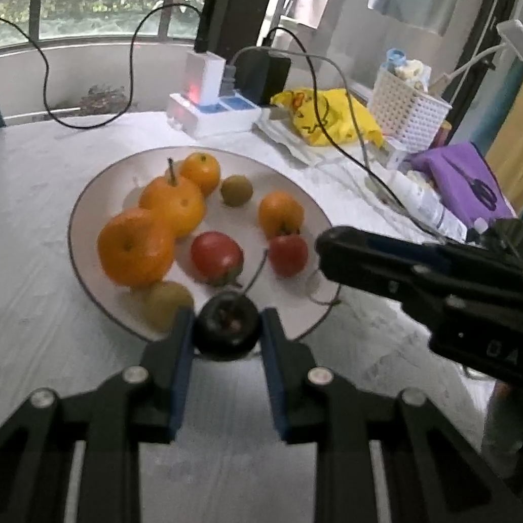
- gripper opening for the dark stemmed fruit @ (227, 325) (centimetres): 3
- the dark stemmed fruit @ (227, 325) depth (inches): 4
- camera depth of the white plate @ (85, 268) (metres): 0.15
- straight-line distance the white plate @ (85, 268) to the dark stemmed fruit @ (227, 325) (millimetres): 89
